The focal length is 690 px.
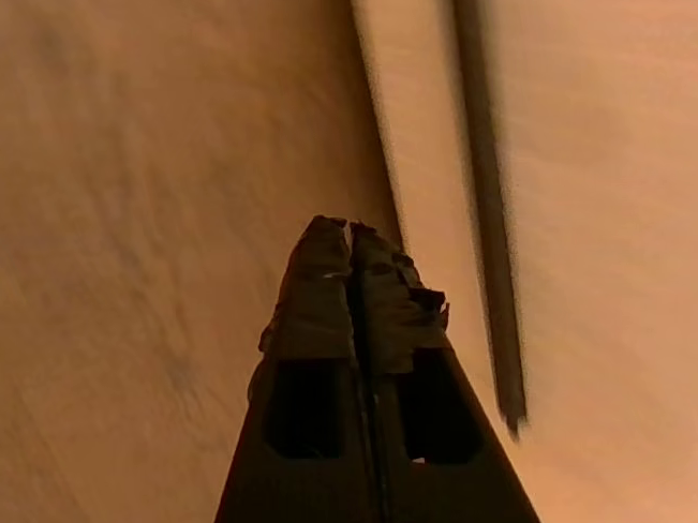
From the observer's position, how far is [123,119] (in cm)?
56.7

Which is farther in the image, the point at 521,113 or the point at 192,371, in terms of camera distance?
the point at 192,371

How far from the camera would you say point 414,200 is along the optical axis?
21.44 inches

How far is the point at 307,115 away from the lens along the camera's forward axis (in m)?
0.640

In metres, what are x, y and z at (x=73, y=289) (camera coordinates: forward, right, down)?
(0.594, -0.246, 0.025)

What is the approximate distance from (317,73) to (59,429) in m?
0.413

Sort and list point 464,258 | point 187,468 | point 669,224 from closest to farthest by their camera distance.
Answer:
point 669,224 < point 464,258 < point 187,468

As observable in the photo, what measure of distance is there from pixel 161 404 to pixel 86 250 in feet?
0.593

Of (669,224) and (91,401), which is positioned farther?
(91,401)

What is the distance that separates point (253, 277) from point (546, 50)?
39.9 centimetres

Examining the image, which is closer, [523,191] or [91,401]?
[523,191]

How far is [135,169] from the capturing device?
0.585 m

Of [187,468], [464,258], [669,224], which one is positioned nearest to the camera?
[669,224]

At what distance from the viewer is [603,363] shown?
40.6cm

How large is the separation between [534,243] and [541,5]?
0.137 meters

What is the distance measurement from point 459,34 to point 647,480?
28.0 cm

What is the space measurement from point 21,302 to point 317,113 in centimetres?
31.6

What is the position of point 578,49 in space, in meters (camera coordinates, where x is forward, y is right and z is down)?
(0.321, 0.101, -0.095)

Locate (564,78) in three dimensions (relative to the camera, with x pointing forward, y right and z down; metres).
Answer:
(0.336, 0.100, -0.085)

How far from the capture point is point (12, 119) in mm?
527

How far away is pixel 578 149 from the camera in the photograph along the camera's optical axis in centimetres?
34.9

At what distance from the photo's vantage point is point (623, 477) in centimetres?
43.4

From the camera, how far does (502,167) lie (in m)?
0.410
